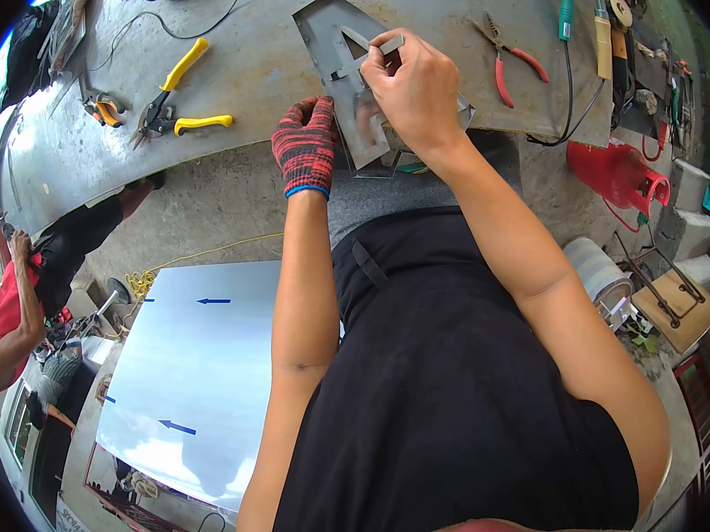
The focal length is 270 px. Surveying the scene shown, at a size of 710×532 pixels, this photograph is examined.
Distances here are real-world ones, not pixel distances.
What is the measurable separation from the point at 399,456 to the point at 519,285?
23.9 centimetres

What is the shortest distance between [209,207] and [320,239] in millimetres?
1213

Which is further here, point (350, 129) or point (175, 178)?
point (175, 178)

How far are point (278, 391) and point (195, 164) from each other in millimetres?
1257

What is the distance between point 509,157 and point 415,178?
0.671 feet

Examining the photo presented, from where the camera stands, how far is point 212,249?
141.0 cm

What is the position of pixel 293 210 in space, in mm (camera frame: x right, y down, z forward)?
(-71, -64, 307)

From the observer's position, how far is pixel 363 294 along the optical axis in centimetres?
44.3

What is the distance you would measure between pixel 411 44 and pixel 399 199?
0.31 metres

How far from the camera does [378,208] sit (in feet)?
1.56

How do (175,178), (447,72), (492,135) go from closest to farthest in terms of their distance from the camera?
1. (447,72)
2. (492,135)
3. (175,178)

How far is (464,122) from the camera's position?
1.093ft

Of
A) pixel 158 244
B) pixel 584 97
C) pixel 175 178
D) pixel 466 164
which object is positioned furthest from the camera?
pixel 158 244

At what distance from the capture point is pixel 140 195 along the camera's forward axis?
0.98 meters

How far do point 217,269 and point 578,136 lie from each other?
1.60 m

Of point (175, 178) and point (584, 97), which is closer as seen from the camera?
point (584, 97)

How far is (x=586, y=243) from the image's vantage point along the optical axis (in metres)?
1.25

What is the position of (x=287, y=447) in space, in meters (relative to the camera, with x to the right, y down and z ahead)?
(-0.065, 0.171, 0.210)

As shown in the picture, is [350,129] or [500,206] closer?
[500,206]

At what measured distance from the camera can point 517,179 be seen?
0.46 metres

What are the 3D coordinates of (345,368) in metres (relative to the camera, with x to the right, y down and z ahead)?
(-0.010, 0.109, 0.276)

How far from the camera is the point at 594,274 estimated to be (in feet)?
3.40

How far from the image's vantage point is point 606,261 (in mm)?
1102
